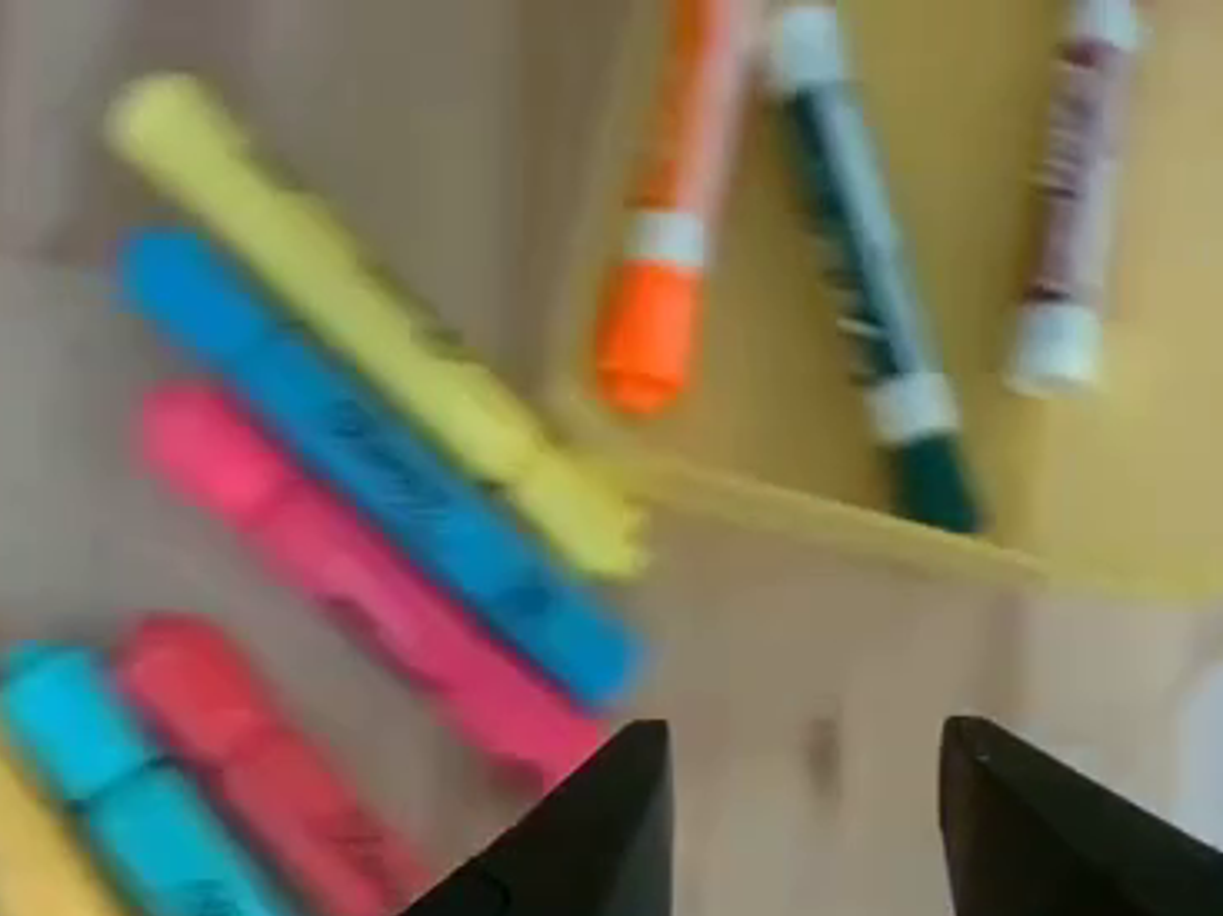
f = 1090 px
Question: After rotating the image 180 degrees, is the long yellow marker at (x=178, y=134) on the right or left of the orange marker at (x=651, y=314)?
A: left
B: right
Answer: B

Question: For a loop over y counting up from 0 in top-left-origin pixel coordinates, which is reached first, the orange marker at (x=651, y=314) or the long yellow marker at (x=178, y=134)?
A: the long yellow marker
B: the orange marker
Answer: A

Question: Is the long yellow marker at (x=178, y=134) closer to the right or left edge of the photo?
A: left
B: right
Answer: A

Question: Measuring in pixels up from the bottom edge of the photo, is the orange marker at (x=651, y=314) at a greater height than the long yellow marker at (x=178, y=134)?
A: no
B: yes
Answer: A

